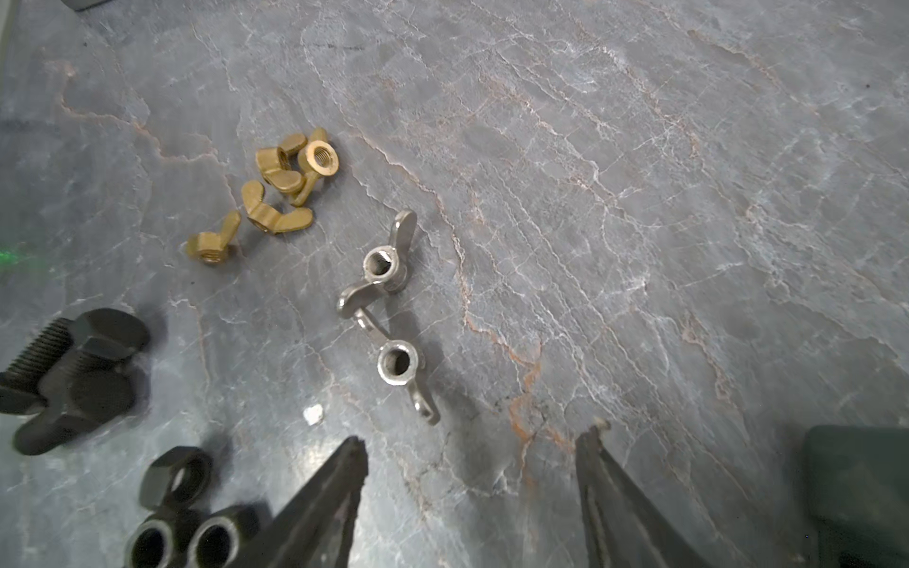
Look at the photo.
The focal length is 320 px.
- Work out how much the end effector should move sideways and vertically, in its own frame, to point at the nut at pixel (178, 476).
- Left by 0.116 m, down by 0.039 m
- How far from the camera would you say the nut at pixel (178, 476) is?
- 0.131 m
